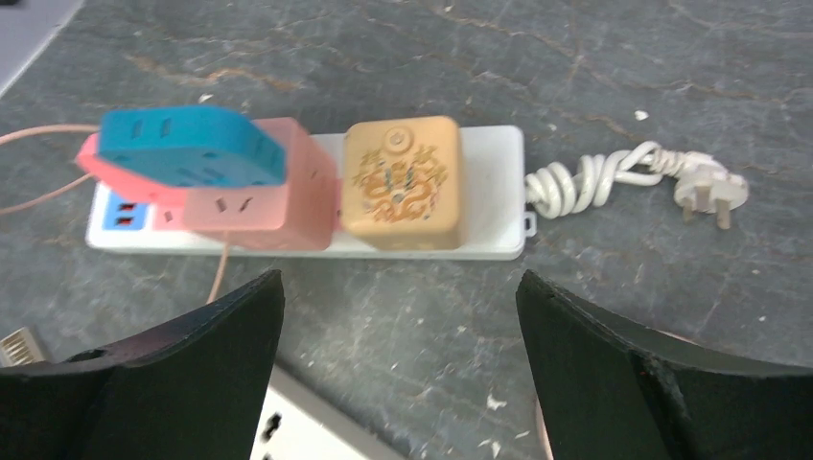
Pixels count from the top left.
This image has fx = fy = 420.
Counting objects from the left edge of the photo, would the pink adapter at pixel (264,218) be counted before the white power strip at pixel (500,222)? Yes
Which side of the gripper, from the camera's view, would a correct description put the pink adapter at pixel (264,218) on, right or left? Left
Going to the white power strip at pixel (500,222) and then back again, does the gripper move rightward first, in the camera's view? Yes
